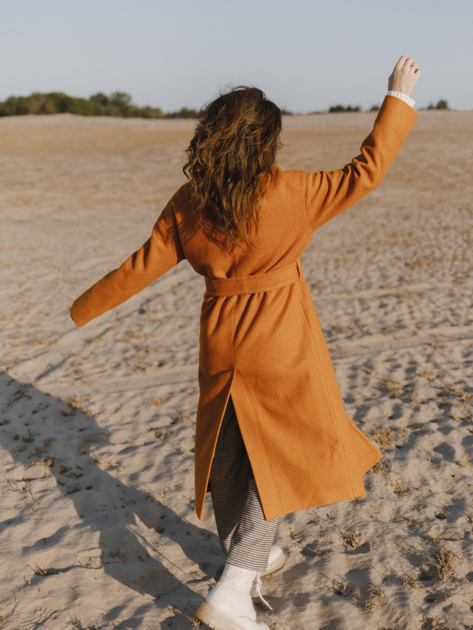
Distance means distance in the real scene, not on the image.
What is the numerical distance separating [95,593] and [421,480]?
1.99 m

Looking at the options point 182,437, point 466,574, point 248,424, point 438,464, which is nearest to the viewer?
point 248,424

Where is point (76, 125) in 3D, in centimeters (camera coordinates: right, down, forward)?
(-965, -1139, 2972)

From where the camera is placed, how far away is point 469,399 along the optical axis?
3.96 meters

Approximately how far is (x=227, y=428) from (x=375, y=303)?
4805 mm

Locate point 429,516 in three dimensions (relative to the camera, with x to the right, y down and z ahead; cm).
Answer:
(108, 112, 276)

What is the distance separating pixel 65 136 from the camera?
2586 cm

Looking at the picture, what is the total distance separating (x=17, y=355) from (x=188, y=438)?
257 centimetres

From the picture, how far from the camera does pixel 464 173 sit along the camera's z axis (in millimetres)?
16516

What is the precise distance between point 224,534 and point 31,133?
92.1 feet

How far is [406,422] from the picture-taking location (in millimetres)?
3760

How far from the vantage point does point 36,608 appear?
224 centimetres

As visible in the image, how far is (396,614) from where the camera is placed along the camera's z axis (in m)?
2.14

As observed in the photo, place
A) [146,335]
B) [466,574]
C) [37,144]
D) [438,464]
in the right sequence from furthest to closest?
[37,144], [146,335], [438,464], [466,574]

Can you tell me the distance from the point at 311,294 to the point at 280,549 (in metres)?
4.94

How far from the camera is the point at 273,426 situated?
1919 millimetres

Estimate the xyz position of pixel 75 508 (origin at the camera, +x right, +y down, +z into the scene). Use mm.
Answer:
(-978, 1174, 2994)

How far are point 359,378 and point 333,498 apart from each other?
273 cm

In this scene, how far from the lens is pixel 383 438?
3564 millimetres

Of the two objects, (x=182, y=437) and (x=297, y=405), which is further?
(x=182, y=437)

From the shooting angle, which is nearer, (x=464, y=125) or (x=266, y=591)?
(x=266, y=591)

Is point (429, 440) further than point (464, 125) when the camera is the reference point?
No

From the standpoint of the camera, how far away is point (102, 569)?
2.50 metres
